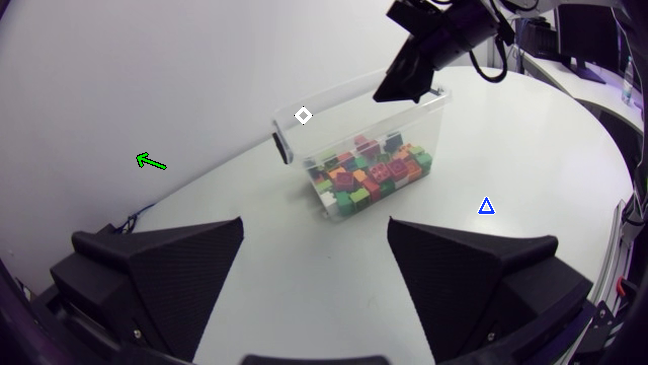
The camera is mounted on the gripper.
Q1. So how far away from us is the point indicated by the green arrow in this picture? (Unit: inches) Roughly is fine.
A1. 22 inches

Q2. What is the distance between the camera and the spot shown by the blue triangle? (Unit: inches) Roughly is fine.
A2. 13 inches

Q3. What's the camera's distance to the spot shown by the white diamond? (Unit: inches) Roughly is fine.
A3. 17 inches

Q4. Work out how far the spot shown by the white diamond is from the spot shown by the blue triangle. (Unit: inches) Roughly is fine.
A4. 15 inches

